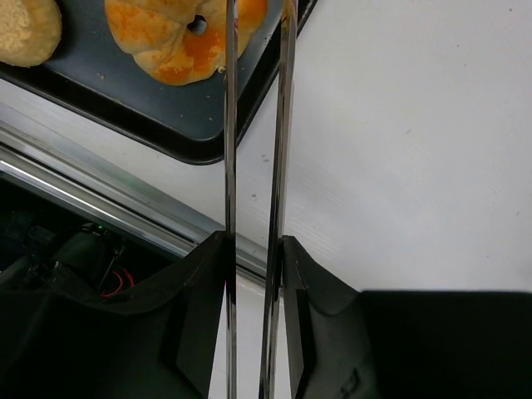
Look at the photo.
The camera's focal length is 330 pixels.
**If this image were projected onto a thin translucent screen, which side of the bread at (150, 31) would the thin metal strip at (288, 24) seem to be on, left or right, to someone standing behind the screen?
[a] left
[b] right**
[a]

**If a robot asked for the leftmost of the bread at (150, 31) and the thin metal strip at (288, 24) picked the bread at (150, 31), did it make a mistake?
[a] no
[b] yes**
[a]

